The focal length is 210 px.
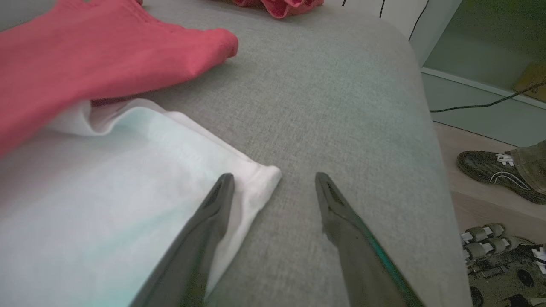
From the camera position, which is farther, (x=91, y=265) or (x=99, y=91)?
(x=99, y=91)

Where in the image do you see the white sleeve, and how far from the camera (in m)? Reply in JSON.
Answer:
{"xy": [128, 179], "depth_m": 0.094}

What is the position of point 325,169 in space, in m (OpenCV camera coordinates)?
(0.030, 0.004, 0.120)

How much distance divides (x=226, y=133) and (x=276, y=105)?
4.5cm

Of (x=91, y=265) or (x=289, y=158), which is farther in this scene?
(x=289, y=158)

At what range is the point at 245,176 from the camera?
10.4 centimetres

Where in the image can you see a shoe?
(495, 170)

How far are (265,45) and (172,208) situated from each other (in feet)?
0.569

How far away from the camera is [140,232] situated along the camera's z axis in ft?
0.270

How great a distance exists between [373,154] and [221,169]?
0.322 feet

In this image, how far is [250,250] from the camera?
8.7cm

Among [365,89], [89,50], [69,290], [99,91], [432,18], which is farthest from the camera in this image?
[432,18]

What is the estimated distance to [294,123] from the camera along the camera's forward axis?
0.453ft

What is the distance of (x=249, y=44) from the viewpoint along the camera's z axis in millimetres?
193

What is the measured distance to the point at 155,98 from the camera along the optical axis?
0.129 metres

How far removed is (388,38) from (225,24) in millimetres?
216

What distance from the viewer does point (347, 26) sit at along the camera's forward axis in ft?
0.900

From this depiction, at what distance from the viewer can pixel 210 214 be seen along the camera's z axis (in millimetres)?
78

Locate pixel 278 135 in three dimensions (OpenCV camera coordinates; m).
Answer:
(0.004, -0.017, 0.129)
